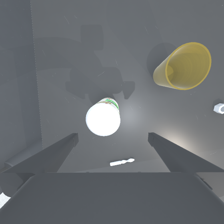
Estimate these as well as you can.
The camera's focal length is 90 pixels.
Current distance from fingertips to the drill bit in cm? 23.7 cm
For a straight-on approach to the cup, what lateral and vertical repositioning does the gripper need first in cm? Right: 17.1 cm; up: 12.5 cm
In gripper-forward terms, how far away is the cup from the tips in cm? 10.6 cm
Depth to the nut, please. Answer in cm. 25.3 cm
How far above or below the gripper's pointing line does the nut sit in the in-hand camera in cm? Up: 2.0 cm
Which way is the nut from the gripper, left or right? Right
